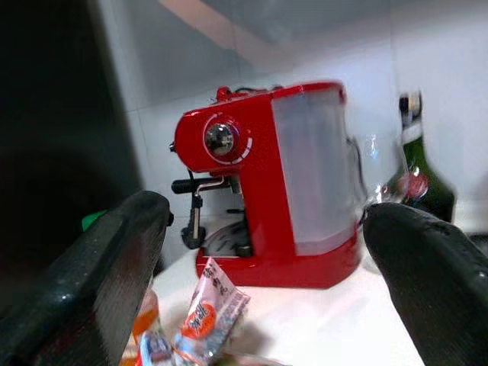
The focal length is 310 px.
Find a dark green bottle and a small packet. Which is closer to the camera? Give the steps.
Dark green bottle: at (415, 168), depth ≈ 42.9 cm
Small packet: at (210, 313), depth ≈ 23.7 cm
Compare the depths: 23.7 < 42.9
Closer to the camera: small packet
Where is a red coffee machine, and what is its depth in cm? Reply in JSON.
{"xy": [268, 184], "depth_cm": 39.6}
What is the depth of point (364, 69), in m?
0.515
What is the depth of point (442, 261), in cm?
6.6
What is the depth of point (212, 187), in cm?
50.1
